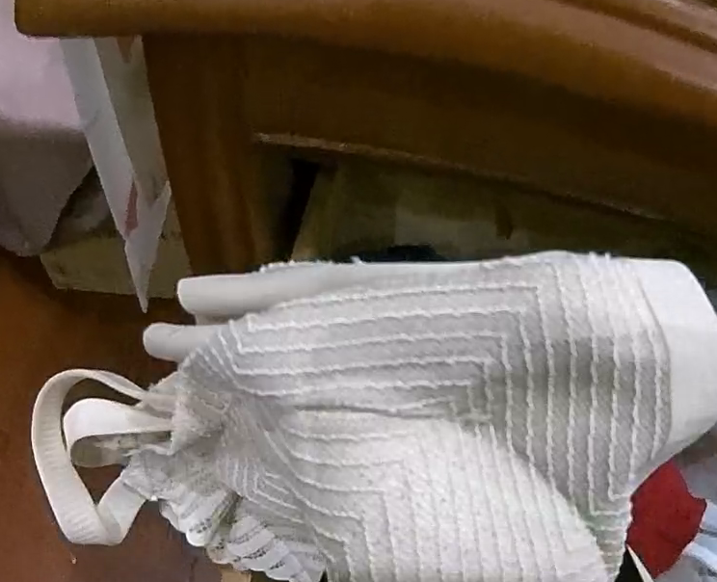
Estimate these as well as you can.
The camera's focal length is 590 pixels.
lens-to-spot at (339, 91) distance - 5.9 inches.
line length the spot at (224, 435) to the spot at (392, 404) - 1.5 inches.
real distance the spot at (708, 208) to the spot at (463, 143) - 2.9 inches.
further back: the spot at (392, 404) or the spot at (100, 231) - The spot at (100, 231).
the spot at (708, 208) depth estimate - 6.0 inches.
